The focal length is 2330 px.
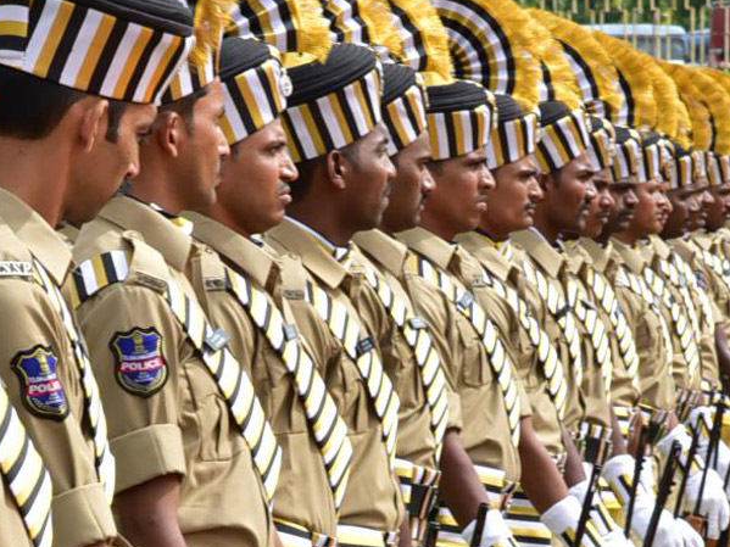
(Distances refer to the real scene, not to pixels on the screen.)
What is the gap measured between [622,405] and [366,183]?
4.39 meters

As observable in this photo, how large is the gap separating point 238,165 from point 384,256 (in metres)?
1.83

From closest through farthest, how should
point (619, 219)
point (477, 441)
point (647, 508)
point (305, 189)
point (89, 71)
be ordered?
point (89, 71) < point (305, 189) < point (477, 441) < point (647, 508) < point (619, 219)

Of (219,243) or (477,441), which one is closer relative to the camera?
(219,243)

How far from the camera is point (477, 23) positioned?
8.30 metres

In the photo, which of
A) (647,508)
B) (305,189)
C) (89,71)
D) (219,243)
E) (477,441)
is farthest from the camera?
(647,508)

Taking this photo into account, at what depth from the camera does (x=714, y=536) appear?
10.2 m

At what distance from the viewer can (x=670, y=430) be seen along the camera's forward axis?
10.5m

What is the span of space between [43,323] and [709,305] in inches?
386

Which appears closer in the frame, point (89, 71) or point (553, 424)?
point (89, 71)

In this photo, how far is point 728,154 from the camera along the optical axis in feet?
49.6

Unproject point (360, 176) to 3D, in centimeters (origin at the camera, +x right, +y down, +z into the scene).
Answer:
(-1, -24, 582)

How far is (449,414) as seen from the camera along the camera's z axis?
6.38 m

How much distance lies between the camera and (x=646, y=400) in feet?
35.9

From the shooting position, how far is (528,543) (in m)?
7.71

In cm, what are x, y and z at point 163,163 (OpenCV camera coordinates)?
(-39, -22, 455)

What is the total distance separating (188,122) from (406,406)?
179 centimetres

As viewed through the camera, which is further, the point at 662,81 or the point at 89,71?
the point at 662,81

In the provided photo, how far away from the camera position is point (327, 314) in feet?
17.4

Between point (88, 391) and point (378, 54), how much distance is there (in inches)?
114

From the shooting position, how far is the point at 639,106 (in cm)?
1229

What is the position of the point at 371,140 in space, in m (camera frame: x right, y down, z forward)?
(0.02, -0.33, 5.85)

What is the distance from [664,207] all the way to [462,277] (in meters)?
4.29
